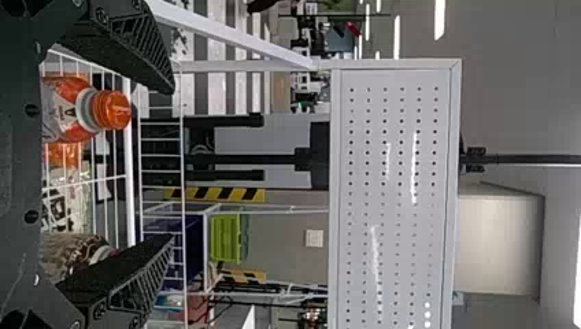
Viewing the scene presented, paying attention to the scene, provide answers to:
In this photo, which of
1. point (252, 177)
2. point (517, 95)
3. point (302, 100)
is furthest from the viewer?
point (302, 100)

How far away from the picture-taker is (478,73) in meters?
2.80

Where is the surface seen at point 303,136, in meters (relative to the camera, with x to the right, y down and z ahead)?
(0.093, -0.194, 2.148)

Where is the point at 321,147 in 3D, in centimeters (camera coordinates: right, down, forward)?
(14.4, -7.5, 139.4)

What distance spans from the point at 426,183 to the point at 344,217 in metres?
0.14

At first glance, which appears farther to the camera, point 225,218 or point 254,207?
point 254,207

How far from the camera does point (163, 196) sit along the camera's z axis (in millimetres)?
2251

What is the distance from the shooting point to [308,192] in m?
2.16

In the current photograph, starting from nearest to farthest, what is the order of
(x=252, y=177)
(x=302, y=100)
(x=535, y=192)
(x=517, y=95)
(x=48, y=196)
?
(x=48, y=196), (x=252, y=177), (x=535, y=192), (x=517, y=95), (x=302, y=100)

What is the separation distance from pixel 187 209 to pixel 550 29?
9.340ft

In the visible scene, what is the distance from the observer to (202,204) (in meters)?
2.16

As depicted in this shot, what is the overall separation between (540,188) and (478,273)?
2.309ft

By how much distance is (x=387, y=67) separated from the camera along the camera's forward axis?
43.5 cm

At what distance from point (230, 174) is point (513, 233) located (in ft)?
6.20

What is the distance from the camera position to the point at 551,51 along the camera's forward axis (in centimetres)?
201.1

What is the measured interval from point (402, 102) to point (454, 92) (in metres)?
0.07

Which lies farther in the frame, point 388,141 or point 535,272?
point 535,272

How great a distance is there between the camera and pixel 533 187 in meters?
2.02

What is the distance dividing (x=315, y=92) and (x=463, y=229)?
443.7 centimetres

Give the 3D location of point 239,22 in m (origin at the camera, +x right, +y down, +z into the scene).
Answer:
(-0.687, -1.877, 3.940)

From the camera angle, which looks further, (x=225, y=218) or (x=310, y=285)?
(x=310, y=285)

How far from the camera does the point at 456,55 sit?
10.663 feet

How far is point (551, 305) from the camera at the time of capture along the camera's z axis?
6.035ft
